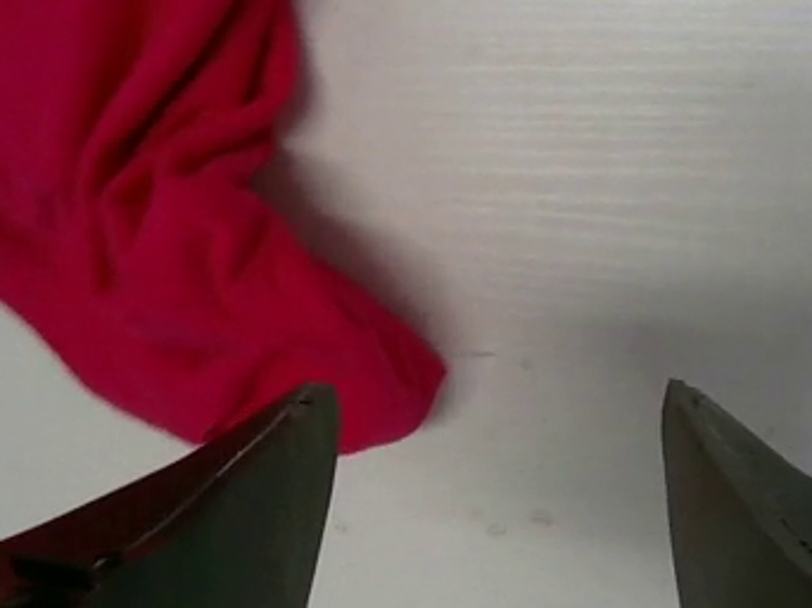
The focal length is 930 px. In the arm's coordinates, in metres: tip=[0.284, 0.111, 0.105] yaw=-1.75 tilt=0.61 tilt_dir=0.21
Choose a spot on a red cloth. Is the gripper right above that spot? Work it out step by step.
Red cloth: at (39, 53)
Where the gripper would land: (610, 253)
Offset right in the picture ~ -0.134 m
Offset up in the picture ~ 0.049 m
Picture right, in the arm's axes = (cos(yaw), sin(yaw)) = (cos(-1.75), sin(-1.75)) = (-0.178, -0.984)
Picture up, in the arm's axes = (-sin(yaw), cos(yaw)) = (0.984, -0.178)
Move = offset right * picture right + offset up * picture up = -0.134 * (-0.178, -0.984) + 0.049 * (0.984, -0.178) = (0.072, 0.123) m
Goal = tip + move = (0.284, 0.111) + (0.072, 0.123) = (0.356, 0.234) m
Distance to move = sqrt(0.072**2 + 0.123**2) = 0.143 m
Lined up (within 0.02 m)? 0.143 >= 0.02, so no
